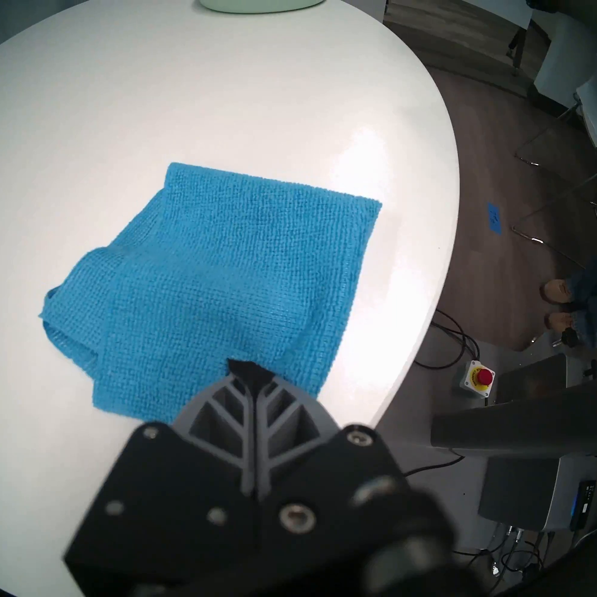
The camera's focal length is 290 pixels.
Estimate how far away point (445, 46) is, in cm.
166.2
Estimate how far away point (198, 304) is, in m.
0.12
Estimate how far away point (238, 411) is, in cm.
9.4
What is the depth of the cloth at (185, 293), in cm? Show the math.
Real span ≈ 12.4 cm
Edge pixels: (72, 270), (344, 327)
Span in pixels = √((344 - 72)² + (327 - 270)²) = 278 px
Distance from the camera = focal length · real span / span in pixels = 290 · 12.4 / 278 = 12.9 cm
